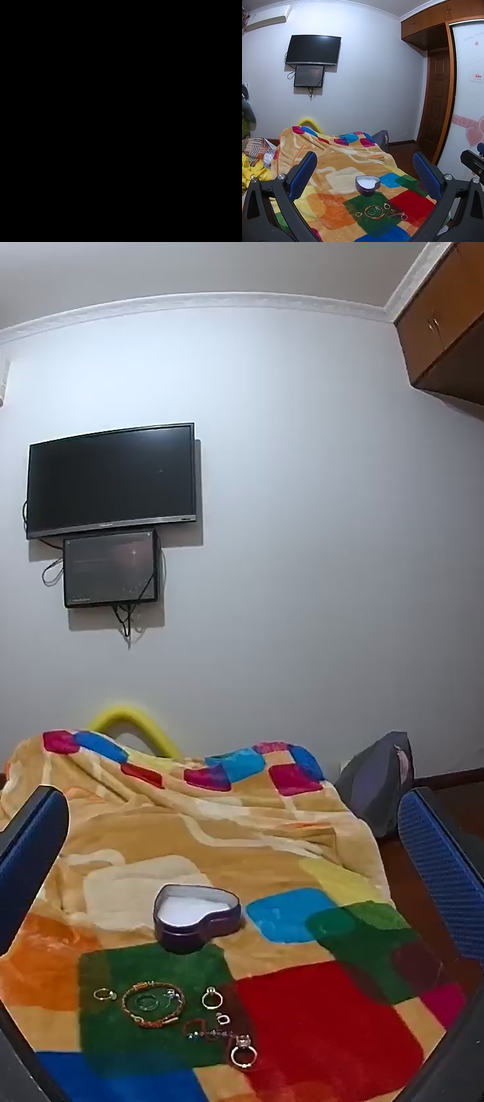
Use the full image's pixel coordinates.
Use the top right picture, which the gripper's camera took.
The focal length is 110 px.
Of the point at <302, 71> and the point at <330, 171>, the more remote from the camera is the point at <302, 71>.
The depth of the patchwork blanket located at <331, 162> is 0.5 meters.
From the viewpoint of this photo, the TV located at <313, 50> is 1.2 meters away.
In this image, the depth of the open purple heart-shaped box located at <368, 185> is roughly 0.4 meters.
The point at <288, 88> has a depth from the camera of 1.3 meters.
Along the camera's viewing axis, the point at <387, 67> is 1.7 meters out.
